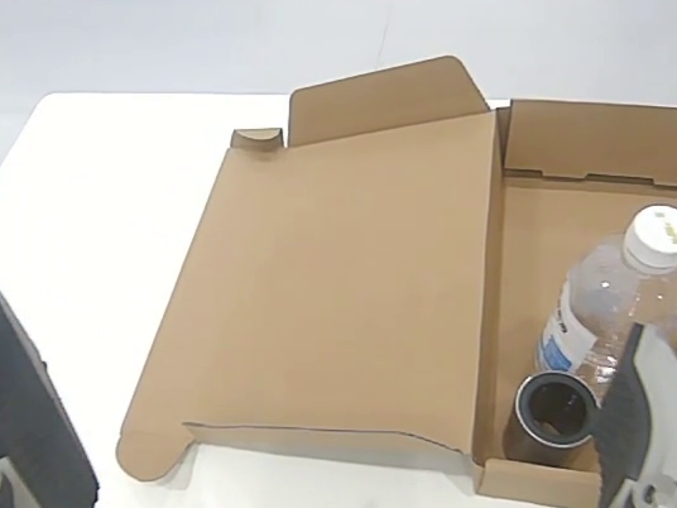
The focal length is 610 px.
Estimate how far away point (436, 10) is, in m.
2.029
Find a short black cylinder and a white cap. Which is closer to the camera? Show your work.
Short black cylinder: pixel (551, 422), depth ~ 37.8 cm
White cap: pixel (663, 233), depth ~ 29.3 cm
Compare the depths: 29.3 < 37.8
Answer: white cap
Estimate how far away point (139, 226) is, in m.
0.587
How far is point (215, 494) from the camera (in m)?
0.440
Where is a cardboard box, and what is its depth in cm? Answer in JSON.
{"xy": [377, 266], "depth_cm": 47.3}
